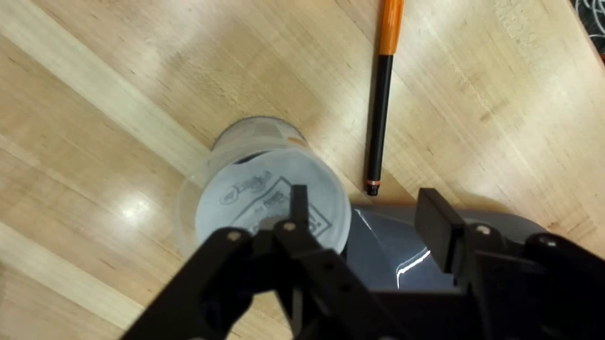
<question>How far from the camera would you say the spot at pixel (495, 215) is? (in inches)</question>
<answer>11.1</answer>
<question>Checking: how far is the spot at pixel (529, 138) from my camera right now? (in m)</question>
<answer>0.285</answer>
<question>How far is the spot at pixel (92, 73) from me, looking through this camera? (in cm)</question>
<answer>21.5</answer>
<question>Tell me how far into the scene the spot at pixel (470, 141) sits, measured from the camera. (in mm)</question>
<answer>276</answer>
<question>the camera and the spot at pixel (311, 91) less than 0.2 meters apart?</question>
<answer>no</answer>
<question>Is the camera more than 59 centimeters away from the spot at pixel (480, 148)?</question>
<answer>no</answer>
